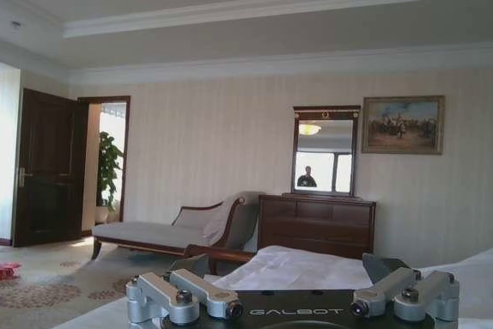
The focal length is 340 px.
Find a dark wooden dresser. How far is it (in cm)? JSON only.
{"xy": [316, 224], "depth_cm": 330.4}
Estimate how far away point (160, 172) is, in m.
4.37
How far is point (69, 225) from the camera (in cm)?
463.2
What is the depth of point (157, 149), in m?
4.38
